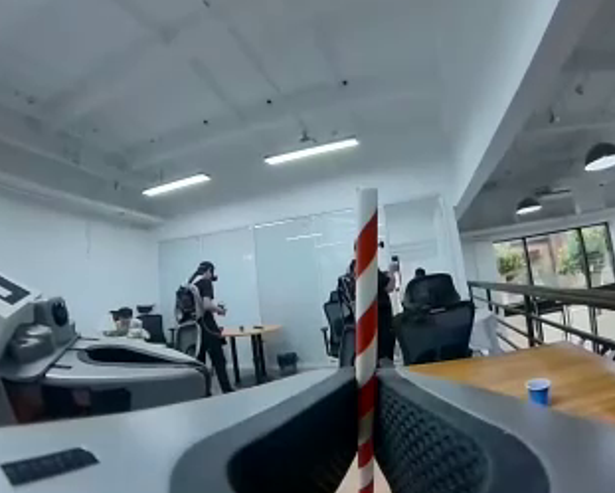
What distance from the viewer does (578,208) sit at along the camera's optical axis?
14.015 ft

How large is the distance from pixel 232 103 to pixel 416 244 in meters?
3.218

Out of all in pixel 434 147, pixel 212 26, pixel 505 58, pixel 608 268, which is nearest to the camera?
pixel 505 58

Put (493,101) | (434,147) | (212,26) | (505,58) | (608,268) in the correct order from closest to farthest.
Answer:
(505,58)
(493,101)
(212,26)
(434,147)
(608,268)

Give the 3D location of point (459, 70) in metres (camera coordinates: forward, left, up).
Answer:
(2.278, -1.360, 1.670)

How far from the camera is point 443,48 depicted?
8.592 ft

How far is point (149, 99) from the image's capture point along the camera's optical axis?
11.611 feet

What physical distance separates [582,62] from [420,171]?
2717mm

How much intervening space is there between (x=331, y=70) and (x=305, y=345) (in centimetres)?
377.3

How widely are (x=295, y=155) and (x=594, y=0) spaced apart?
3.168 m

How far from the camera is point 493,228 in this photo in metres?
5.639

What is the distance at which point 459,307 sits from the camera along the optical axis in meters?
1.561

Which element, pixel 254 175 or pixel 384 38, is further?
pixel 254 175

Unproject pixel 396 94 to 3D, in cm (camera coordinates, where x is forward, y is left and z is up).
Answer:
(334.2, -105.1, 191.8)

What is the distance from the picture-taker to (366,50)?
285.4 centimetres

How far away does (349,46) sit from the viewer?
280.9 cm

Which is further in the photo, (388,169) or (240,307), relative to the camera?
(240,307)

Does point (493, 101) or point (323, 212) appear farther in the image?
point (323, 212)

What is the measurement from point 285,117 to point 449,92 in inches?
84.55

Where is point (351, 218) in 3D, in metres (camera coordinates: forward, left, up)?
(4.419, -0.641, 0.415)

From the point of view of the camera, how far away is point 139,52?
2.754 metres

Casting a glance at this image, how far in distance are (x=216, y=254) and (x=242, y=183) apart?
1.288 meters

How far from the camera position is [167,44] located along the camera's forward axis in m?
2.705
